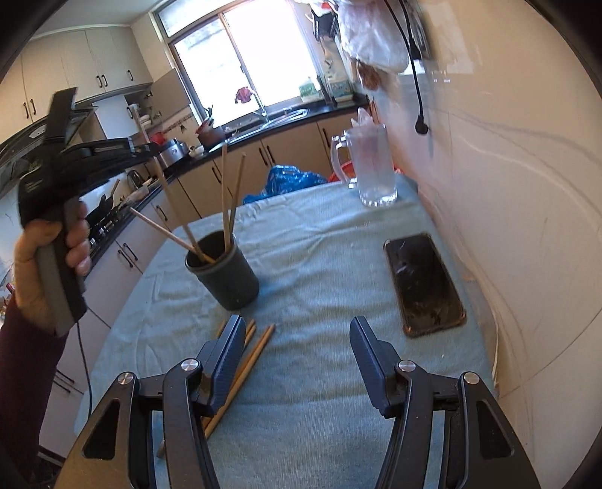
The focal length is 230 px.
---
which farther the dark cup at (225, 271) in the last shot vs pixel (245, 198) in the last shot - pixel (245, 198) in the last shot
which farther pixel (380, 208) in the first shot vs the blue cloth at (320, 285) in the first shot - pixel (380, 208) in the first shot
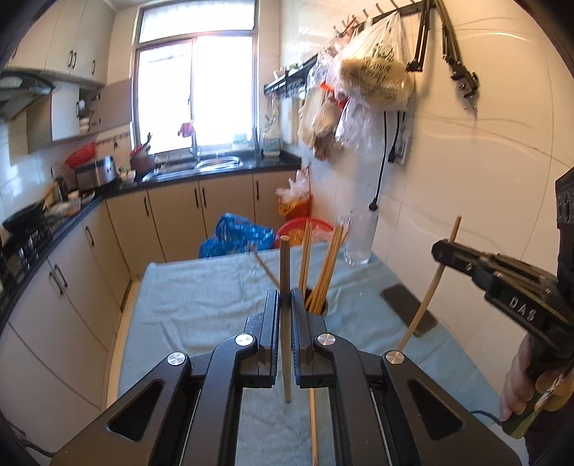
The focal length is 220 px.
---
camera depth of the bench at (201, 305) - 18.5 inches
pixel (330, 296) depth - 20.1 inches
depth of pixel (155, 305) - 17.7 inches
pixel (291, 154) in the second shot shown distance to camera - 63.6 inches
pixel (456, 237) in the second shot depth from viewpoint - 18.6 inches
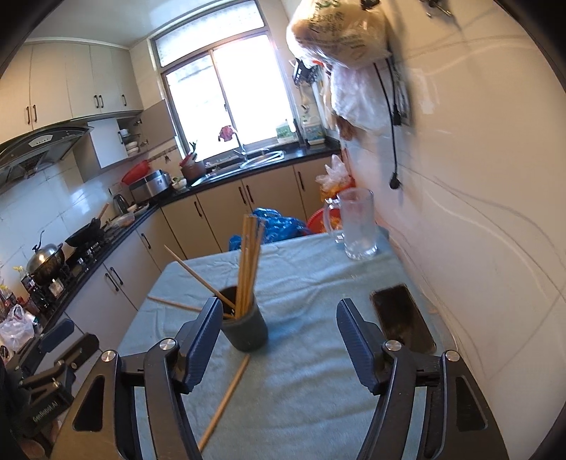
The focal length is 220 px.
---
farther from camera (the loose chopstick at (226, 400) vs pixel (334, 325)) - pixel (334, 325)
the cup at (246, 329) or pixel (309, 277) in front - the cup at (246, 329)
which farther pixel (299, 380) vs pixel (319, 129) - pixel (319, 129)
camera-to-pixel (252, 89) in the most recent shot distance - 63.2 inches
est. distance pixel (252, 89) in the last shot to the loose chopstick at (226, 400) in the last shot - 84.0 inches
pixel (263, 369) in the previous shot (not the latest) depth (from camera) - 2.7 inches
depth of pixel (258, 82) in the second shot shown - 61.7 inches
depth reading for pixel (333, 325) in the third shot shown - 14.2 inches
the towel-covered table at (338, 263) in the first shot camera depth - 13.7 inches
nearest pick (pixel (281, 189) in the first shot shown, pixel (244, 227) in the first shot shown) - pixel (244, 227) in the first shot shown
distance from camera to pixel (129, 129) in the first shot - 49.5 inches
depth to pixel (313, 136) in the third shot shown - 63.8 inches
